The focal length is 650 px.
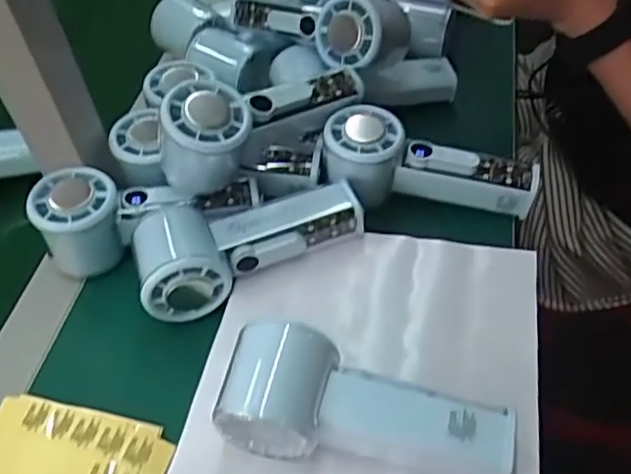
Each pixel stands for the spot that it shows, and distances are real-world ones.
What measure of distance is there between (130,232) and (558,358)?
0.658m

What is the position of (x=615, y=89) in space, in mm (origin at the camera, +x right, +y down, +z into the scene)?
(255, -126, 552)

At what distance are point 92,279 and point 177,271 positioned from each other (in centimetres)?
10.4

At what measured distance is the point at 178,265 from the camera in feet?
1.306

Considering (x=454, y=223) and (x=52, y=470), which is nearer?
(x=52, y=470)

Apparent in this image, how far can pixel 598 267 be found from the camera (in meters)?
0.727

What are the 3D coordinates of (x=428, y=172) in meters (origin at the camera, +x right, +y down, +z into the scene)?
(0.081, -0.046, 0.464)

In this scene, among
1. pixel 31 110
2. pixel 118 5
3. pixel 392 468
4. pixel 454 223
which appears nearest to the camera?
pixel 392 468

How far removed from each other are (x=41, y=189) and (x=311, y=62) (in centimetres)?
22.8

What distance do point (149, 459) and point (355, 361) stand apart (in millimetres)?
133

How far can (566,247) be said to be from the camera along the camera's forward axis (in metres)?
0.733

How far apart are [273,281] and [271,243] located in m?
0.025

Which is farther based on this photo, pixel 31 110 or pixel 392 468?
pixel 31 110

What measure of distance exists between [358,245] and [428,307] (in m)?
0.068

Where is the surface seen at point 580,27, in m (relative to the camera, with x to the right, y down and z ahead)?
(0.205, -0.161, 0.500)

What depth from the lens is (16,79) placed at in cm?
40.2

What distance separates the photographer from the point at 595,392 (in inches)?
36.68

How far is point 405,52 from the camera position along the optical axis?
55.5cm

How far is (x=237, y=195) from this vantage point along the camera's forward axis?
461 mm

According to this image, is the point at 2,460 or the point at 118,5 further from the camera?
the point at 118,5

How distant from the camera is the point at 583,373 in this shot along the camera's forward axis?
35.72 inches

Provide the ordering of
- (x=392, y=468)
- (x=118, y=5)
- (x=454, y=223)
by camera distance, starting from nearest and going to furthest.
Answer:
(x=392, y=468) → (x=454, y=223) → (x=118, y=5)

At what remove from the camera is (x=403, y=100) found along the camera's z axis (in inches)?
22.35
